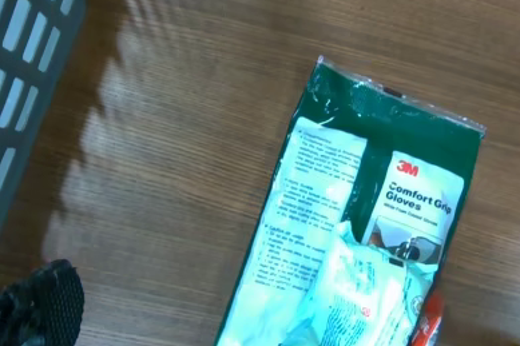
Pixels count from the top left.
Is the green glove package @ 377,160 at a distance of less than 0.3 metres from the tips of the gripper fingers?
yes
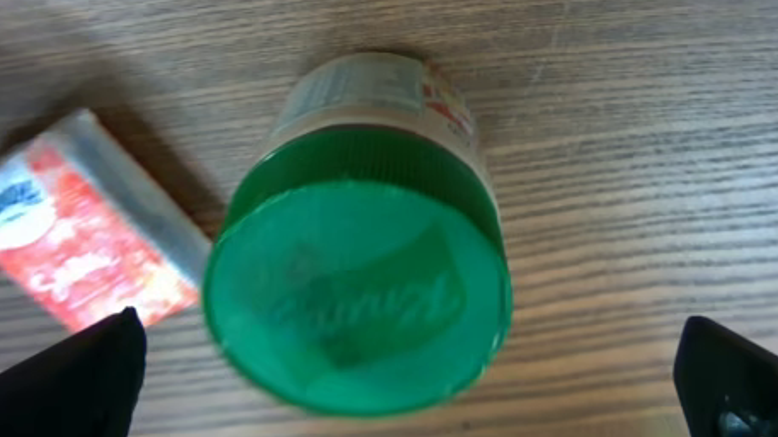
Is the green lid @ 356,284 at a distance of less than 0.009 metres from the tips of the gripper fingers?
no
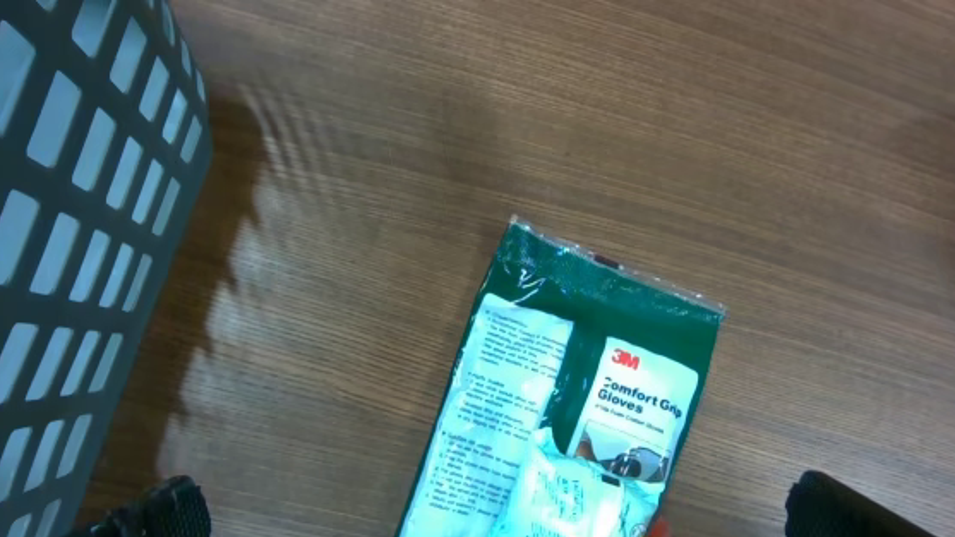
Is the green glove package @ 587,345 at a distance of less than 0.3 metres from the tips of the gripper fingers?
yes
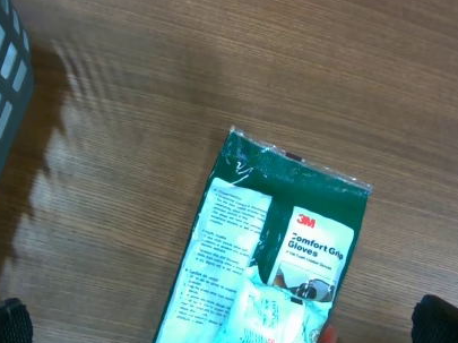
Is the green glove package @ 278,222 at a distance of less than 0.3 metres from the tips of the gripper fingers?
yes
